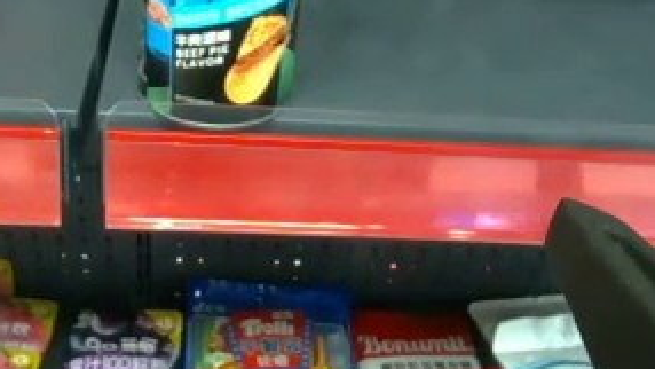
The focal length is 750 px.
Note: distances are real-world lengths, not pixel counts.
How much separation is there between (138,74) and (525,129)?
16.6 cm

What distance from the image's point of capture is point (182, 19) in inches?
10.93

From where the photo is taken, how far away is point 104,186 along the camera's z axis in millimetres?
298

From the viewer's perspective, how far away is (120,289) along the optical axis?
74.1 cm

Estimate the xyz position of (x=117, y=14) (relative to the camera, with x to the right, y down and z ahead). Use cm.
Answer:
(-10.7, -8.6, 37.5)

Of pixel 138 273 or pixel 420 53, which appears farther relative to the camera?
pixel 138 273

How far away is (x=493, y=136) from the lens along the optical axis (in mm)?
322

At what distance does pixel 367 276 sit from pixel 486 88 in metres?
0.466

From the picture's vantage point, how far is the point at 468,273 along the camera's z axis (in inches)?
32.18

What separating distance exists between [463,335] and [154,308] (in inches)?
12.43

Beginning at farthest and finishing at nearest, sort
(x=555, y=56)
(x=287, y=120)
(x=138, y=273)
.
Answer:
(x=138, y=273) > (x=555, y=56) > (x=287, y=120)

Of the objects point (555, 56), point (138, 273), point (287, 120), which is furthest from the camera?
point (138, 273)

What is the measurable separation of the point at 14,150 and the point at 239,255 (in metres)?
0.476

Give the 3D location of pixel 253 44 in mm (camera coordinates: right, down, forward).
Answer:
(-30, -52, 287)

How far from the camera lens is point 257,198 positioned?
30.8 cm

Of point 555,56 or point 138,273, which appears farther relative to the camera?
point 138,273

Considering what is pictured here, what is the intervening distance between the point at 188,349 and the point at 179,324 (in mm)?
42

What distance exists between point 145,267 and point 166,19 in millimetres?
496

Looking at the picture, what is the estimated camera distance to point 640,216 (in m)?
0.338

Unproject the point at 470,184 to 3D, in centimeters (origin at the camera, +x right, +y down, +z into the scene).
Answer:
(5.7, 0.1, 32.2)

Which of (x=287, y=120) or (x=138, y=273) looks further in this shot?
(x=138, y=273)

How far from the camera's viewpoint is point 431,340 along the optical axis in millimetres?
757

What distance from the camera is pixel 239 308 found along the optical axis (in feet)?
2.380
